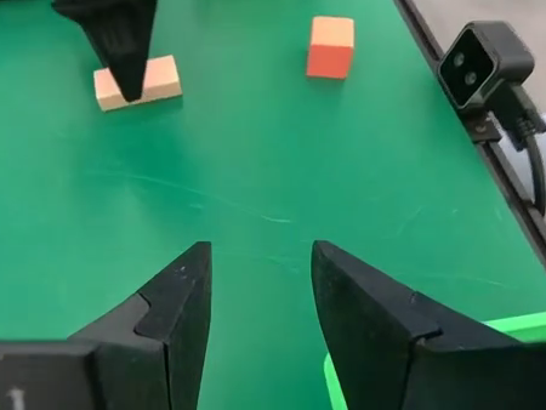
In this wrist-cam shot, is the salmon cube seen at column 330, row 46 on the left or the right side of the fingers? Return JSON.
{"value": "right"}
